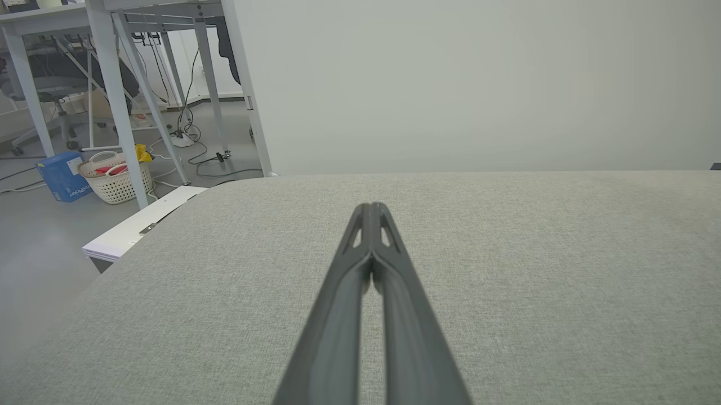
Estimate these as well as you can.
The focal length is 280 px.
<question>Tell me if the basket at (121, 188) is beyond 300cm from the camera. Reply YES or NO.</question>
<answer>NO.</answer>
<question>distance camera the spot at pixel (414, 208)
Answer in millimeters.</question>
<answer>367mm.</answer>
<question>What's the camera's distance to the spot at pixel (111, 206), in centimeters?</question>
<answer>124.3cm.</answer>
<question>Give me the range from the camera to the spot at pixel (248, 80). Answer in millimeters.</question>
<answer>661mm.</answer>
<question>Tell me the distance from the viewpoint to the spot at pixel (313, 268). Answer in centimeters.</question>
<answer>28.9cm.</answer>
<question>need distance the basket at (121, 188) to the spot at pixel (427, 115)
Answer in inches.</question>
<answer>53.8in.</answer>
